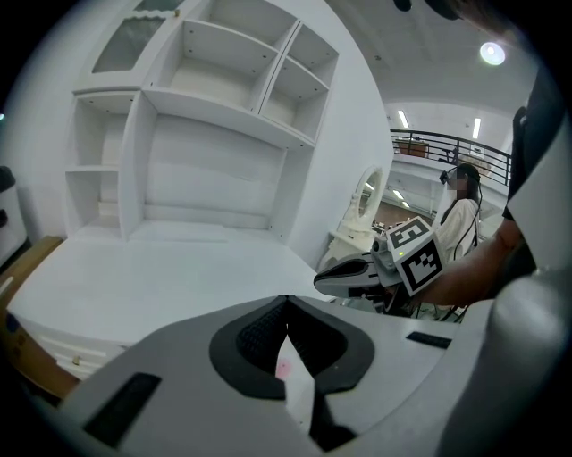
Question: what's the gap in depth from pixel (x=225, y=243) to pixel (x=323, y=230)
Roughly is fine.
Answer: 70 cm.

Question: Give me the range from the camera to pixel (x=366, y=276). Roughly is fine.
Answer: 17 cm.

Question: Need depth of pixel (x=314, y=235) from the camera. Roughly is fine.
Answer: 120 cm.

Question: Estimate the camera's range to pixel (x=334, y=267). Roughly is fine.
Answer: 23 cm.

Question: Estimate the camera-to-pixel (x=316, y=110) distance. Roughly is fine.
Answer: 53 cm.

